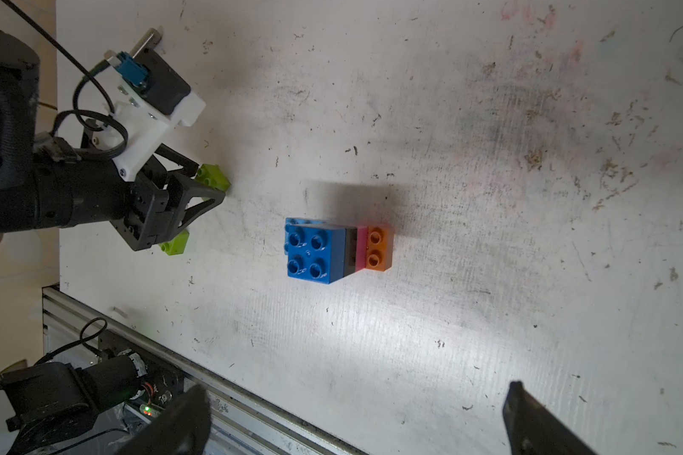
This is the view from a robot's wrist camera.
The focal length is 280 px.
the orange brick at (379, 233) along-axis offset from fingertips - 13.6 cm
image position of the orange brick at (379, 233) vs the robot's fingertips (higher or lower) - higher
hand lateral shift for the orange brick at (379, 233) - 1.6 cm to the right
